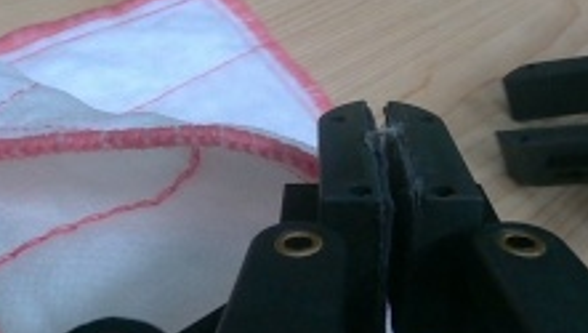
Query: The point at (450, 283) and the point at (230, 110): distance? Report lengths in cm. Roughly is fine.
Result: Approximately 13 cm.
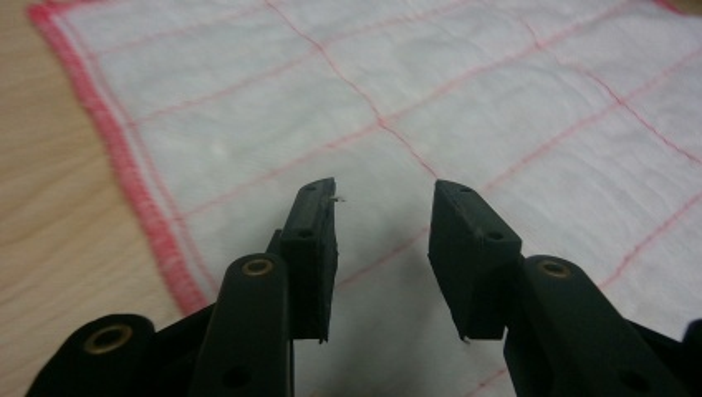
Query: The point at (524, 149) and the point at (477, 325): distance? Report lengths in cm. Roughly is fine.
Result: Approximately 9 cm.
